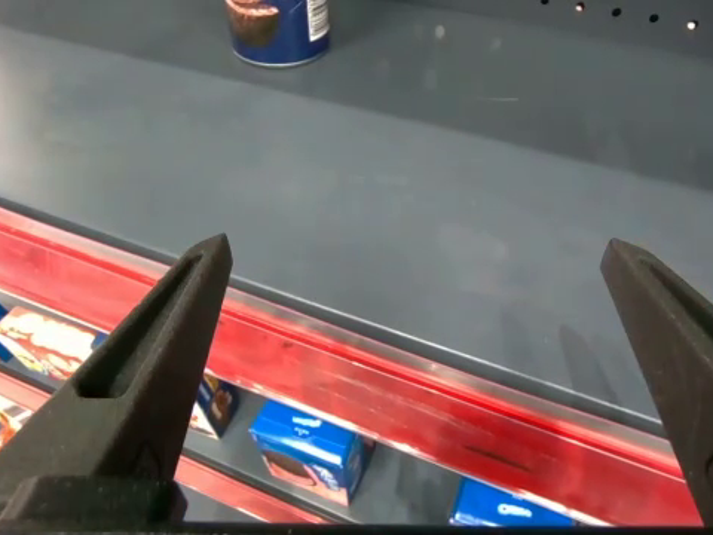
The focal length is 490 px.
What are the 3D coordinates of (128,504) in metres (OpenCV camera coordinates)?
(-0.029, 0.030, 0.063)

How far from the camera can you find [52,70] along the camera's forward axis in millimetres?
298

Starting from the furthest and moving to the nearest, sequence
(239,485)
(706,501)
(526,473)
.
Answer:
(239,485) → (526,473) → (706,501)

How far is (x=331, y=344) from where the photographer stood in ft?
0.60

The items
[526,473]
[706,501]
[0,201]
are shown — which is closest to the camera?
[706,501]

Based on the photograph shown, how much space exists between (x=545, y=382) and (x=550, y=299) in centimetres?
3.7

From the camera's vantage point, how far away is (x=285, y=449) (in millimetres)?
446

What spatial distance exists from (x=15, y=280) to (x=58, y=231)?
46mm

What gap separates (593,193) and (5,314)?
64.5cm

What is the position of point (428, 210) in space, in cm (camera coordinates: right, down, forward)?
(3.3, -2.6, 22.0)

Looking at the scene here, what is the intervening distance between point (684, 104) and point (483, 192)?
0.15 metres

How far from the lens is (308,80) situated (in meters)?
0.29

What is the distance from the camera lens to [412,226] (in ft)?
0.70

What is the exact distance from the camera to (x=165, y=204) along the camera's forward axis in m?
0.23

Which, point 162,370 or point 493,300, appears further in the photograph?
point 493,300

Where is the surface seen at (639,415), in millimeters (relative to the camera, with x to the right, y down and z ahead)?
(96, 50, 158)

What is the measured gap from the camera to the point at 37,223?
8.53 inches

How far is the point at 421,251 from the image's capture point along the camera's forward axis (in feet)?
0.68

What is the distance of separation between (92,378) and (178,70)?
26.2 centimetres

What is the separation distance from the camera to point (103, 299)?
0.22 metres

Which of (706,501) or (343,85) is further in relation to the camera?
(343,85)

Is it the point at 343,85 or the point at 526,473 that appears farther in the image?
the point at 343,85

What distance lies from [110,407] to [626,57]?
0.35 meters
